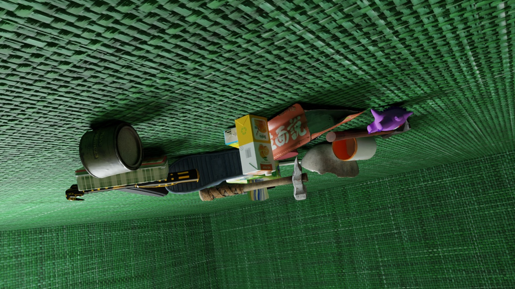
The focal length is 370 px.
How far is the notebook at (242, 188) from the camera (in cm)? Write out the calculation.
Edges: (207, 191), (277, 185)
Actual span across the line of sight ≈ 25.3 cm
Apparent span = √((277 - 207)² + (191 - 185)²) = 70 px
Depth = focal length · actual span / apparent span = 370 · 25.3 / 70 = 133.7 cm
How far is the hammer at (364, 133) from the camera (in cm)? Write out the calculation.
Edges: (326, 140), (410, 127)
Actual span across the line of sight ≈ 22.3 cm
Apparent span = √((410 - 326)² + (140 - 127)²) = 85 px
Depth = focal length · actual span / apparent span = 370 · 22.3 / 85 = 97.1 cm
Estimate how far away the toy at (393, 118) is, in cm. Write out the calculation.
Edges: (368, 132), (413, 112)
Actual span across the line of sight ≈ 11.3 cm
Apparent span = √((413 - 368)² + (132 - 112)²) = 49 px
Depth = focal length · actual span / apparent span = 370 · 11.3 / 49 = 85.3 cm
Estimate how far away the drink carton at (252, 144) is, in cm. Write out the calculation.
Edges: (250, 114), (259, 173)
Actual span across the line of sight ≈ 12.3 cm
Apparent span = √((259 - 250)² + (173 - 114)²) = 60 px
Depth = focal length · actual span / apparent span = 370 · 12.3 / 60 = 75.8 cm
